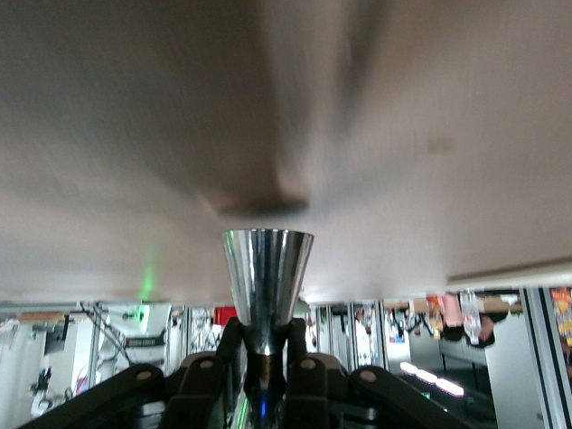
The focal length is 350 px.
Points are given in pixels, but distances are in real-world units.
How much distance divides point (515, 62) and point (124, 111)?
76 mm

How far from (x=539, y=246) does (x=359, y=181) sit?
224mm

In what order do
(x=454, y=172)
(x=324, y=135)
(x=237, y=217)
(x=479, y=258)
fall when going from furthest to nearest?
(x=479, y=258), (x=237, y=217), (x=454, y=172), (x=324, y=135)

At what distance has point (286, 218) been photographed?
0.527ft

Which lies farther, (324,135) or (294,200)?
(294,200)

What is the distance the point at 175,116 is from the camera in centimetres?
7.6

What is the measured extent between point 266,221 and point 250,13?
120mm

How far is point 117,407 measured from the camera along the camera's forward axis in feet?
0.315

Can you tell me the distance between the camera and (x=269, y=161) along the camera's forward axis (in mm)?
100

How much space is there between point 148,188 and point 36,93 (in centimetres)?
5.3

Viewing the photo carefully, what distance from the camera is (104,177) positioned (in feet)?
0.354

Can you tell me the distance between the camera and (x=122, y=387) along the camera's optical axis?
10.3cm

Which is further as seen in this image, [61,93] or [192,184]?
[192,184]

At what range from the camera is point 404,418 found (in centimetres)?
9.0

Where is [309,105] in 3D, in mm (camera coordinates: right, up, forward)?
(5, 23, 73)

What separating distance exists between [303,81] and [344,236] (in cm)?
14.6

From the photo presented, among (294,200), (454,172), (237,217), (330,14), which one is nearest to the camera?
(330,14)

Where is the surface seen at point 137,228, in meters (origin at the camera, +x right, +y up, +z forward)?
(-0.072, -0.007, 0.171)

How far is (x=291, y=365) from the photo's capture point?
12.1 centimetres

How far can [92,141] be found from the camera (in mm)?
85

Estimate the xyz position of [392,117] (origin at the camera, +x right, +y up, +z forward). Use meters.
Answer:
(0.024, 0.022, 0.079)

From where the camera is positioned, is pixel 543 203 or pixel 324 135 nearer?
pixel 324 135

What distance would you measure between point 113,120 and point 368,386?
9.9cm
